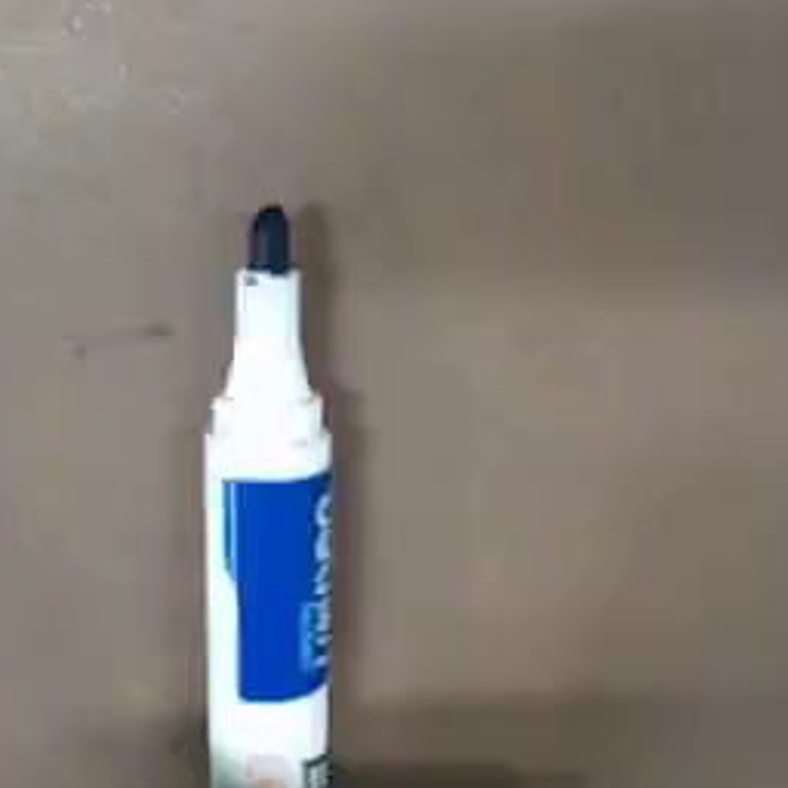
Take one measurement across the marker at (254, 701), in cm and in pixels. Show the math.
Physical size ≈ 1.5 cm
Endpoints: (207, 701), (327, 701)
Size in the image = 327 - 207 = 120 px
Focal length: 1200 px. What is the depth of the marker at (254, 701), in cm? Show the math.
Distance from the camera = focal length * physical size / size in the image = 1200 * 1.5 / 120 = 15.0 cm
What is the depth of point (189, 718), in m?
0.16
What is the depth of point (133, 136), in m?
0.14
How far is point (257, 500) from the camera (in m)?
0.14
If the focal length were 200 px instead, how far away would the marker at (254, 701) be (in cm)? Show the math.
Distance from the camera = focal length * physical size / size in the image = 200 * 1.5 / 120 = 2.5 cm
